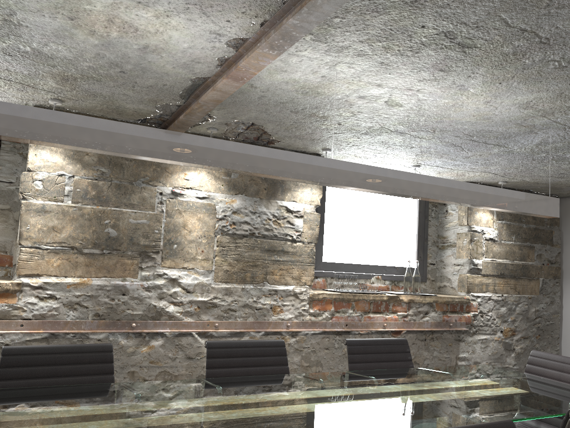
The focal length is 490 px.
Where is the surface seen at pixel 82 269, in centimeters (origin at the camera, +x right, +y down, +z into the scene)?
(-127, 35, 309)

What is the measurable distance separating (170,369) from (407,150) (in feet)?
7.43

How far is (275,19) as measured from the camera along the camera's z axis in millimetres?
1780

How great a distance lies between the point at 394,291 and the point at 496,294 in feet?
3.35

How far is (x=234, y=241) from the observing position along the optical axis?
3.56 metres

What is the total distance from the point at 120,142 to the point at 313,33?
2.73 feet

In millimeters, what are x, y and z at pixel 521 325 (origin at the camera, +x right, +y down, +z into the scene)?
(2311, 1089, 4817)

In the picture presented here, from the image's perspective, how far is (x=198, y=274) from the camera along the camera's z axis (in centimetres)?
343

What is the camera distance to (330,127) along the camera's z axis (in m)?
3.15

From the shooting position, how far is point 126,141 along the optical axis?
1.77m

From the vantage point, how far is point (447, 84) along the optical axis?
2.31 m

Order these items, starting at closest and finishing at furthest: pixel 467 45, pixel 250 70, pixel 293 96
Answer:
1. pixel 467 45
2. pixel 250 70
3. pixel 293 96

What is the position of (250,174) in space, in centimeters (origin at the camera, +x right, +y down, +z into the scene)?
(-14, -16, 203)

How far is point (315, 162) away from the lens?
6.97 ft

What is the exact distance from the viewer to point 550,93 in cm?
235

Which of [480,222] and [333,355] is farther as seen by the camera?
[480,222]

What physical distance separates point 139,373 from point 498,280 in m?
3.39

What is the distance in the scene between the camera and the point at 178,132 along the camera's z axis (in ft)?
6.11

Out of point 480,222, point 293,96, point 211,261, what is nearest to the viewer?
point 293,96

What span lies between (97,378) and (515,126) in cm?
264

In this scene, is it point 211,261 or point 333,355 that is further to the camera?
point 333,355

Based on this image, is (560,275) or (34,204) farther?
(560,275)

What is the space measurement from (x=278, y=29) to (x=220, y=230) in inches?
79.5
